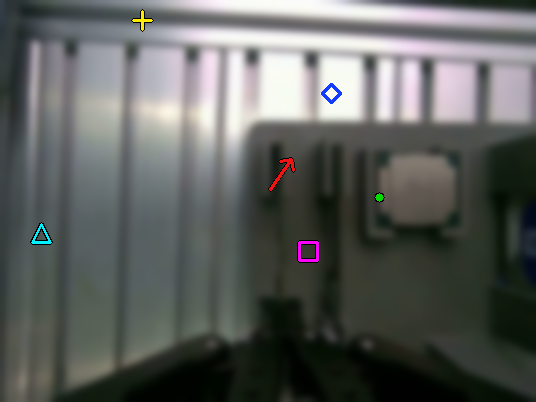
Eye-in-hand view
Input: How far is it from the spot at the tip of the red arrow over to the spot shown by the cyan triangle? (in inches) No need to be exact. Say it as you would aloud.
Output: Seven inches.
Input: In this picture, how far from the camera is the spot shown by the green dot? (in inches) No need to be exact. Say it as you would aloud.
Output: Eight inches.
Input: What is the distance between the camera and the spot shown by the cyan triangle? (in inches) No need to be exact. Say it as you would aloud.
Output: Eight inches.
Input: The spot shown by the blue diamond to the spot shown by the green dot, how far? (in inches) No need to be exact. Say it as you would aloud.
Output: Three inches.
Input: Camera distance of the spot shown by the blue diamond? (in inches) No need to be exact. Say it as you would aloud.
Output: Nine inches.
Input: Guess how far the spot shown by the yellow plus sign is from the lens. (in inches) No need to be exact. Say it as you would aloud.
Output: Nine inches.
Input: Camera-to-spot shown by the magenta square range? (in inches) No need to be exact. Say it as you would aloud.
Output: Eight inches.
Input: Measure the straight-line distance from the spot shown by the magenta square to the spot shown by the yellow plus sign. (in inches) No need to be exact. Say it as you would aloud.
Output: Seven inches.
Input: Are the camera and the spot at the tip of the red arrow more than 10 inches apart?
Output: Nope.
